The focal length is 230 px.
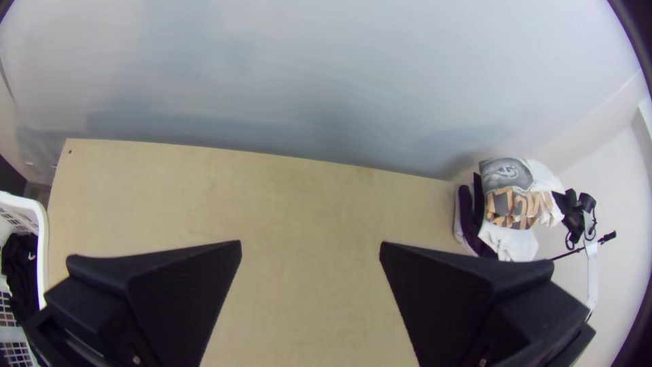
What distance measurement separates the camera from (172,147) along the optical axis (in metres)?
0.328

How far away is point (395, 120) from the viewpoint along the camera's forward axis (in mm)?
532

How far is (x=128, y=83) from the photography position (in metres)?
0.319

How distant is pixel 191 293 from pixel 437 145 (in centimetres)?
73.9

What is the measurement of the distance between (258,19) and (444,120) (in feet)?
1.673

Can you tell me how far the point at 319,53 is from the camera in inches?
13.69

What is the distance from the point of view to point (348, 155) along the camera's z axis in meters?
0.667

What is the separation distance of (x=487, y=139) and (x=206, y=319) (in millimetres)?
870

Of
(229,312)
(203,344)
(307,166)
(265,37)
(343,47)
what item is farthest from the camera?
(307,166)

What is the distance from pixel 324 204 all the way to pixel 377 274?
16.3 cm

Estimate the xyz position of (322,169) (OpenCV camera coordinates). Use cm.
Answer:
(2.3, -3.3, 42.9)

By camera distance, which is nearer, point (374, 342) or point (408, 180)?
point (374, 342)

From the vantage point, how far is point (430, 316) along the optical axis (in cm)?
6.2

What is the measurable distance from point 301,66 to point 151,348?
1.376ft

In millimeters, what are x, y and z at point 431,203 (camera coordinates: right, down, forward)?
(305, 39, 529)

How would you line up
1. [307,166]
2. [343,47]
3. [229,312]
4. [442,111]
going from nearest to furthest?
[229,312] → [343,47] → [307,166] → [442,111]

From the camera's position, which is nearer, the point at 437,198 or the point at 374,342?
the point at 374,342

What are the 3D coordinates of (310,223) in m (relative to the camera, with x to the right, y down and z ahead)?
(0.002, 0.058, 0.380)

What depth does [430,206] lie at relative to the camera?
0.522 m

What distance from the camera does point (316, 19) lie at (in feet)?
0.934

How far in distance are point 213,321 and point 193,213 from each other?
10.56 inches

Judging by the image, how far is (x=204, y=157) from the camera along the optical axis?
34.6 cm

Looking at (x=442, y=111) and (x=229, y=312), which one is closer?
(x=229, y=312)
